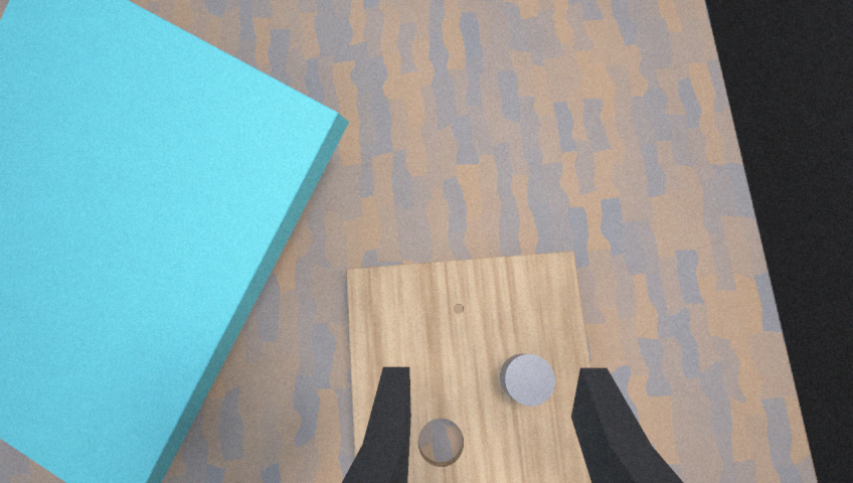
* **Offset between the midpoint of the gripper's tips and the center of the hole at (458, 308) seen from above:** 3cm
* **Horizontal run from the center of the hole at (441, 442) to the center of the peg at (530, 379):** 5cm
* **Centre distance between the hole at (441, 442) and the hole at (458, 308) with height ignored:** 7cm
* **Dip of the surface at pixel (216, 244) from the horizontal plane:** 15 deg
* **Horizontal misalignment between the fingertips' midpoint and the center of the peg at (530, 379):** 4cm
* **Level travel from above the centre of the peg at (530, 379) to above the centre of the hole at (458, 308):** 5cm
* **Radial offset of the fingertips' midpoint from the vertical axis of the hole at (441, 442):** 4cm
